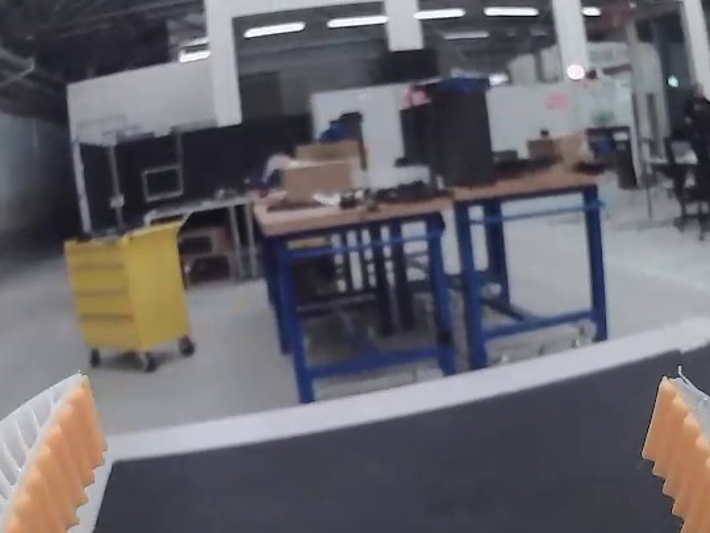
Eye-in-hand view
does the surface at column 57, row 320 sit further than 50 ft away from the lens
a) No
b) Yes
a) No
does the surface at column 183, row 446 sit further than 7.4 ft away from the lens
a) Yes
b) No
b) No
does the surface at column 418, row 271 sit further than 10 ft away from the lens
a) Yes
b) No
a) Yes
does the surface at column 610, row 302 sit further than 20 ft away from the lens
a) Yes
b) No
b) No
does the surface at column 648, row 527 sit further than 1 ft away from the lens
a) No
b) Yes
b) Yes
